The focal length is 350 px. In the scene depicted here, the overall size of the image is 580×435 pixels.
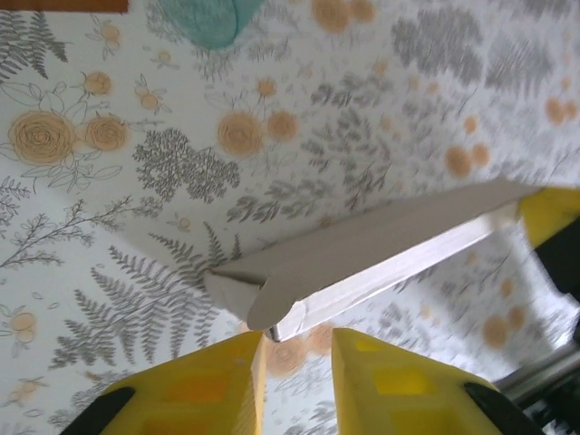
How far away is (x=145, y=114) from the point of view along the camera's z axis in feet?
0.93

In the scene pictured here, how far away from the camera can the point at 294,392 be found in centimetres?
30.5

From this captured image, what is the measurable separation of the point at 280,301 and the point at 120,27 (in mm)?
265

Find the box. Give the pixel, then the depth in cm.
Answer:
[381, 250], 18.9 cm

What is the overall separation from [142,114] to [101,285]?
137 millimetres

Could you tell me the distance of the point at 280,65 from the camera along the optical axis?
0.34m

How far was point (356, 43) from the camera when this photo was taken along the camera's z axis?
1.228 feet

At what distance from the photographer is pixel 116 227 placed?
26.5 centimetres

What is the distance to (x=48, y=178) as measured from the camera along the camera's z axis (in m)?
0.25

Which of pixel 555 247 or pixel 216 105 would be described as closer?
pixel 555 247

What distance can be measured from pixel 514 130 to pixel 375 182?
24.2 cm

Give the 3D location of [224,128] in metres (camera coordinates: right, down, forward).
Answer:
(-0.060, -0.078, 0.307)

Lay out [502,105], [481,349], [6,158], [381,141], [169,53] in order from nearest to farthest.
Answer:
[6,158] → [169,53] → [381,141] → [481,349] → [502,105]

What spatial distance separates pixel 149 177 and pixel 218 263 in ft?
0.29

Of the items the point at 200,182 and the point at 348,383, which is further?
the point at 200,182

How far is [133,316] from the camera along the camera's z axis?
263mm

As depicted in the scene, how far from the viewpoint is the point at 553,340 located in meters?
0.45

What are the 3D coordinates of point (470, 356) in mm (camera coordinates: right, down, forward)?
(197, 154, 388)
